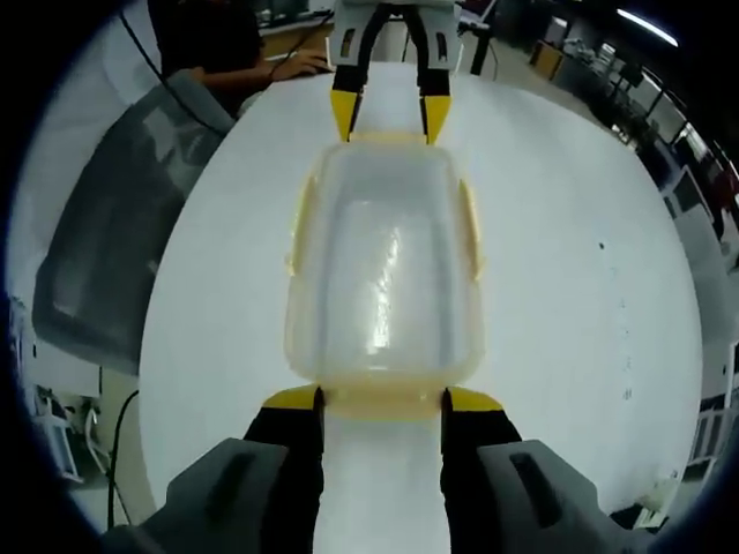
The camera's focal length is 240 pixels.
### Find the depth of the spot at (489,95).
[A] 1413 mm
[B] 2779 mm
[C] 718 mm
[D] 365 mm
D

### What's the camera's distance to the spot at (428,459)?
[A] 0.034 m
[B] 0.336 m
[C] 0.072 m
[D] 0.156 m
D

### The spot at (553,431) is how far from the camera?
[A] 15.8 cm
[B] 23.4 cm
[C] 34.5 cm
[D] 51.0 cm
A

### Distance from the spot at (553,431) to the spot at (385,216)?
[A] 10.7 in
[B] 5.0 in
A

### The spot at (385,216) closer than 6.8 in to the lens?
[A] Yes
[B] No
B

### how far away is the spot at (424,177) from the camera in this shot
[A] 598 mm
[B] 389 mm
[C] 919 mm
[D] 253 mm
D

